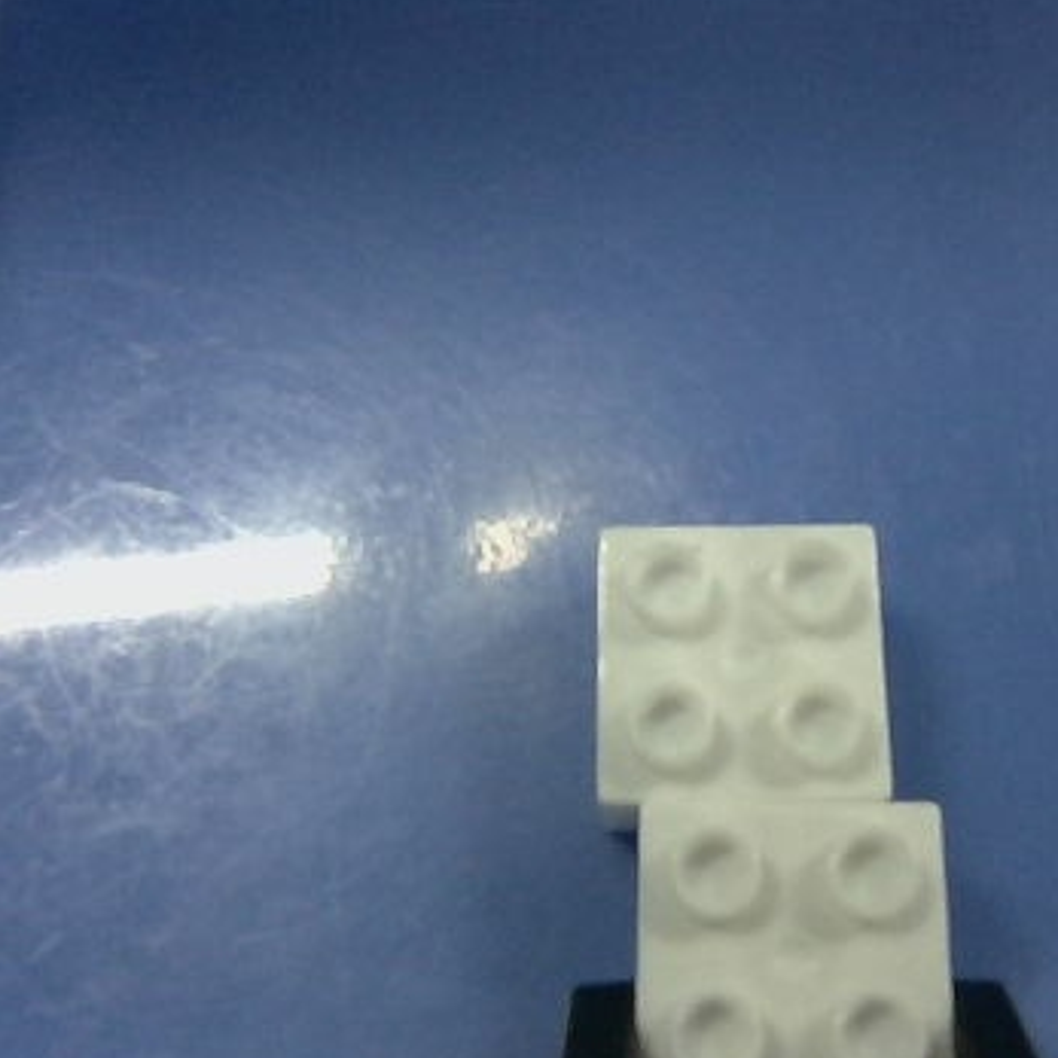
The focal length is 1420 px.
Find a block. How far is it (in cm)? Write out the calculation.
Location: (794, 1001)
Edges: (638, 961), (946, 961)
Apparent size = 946 - 638 = 308 px
True size ~ 3.1 cm
Distance from the camera = focal length * true size / apparent size = 1420 * 3.1 / 308 = 14.3 cm
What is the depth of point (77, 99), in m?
0.205
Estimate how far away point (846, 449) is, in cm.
18.7
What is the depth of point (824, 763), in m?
0.151
